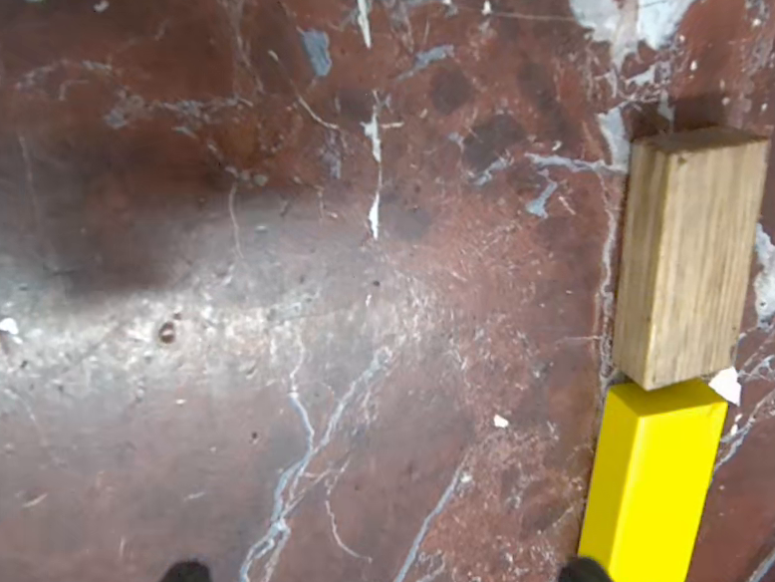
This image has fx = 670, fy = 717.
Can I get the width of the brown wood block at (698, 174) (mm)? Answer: Looks like 33 mm.
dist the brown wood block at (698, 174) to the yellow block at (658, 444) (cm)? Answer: Close to 7 cm.
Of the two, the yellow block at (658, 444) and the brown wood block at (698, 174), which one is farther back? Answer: The yellow block is further.
